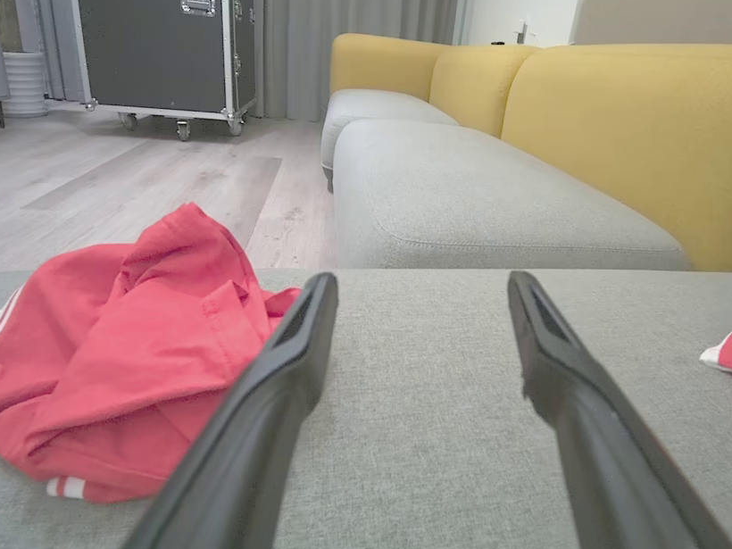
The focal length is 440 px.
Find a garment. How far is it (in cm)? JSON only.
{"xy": [139, 320], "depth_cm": 21.9}
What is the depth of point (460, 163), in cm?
92.1
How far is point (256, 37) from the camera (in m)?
3.084
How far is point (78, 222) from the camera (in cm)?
126.6
